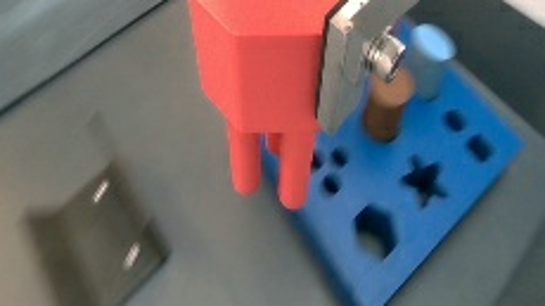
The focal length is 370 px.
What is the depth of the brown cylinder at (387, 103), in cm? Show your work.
True span ≈ 3.1 cm
Endpoints: (369, 97), (400, 108)
Apparent span = √((400 − 369)² + (108 − 97)²) = 33 px
Distance from the camera = focal length × true span / apparent span = 370 × 3.1 / 33 = 34.8 cm
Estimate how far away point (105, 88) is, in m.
0.507
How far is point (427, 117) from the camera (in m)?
0.410
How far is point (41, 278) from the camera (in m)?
0.398
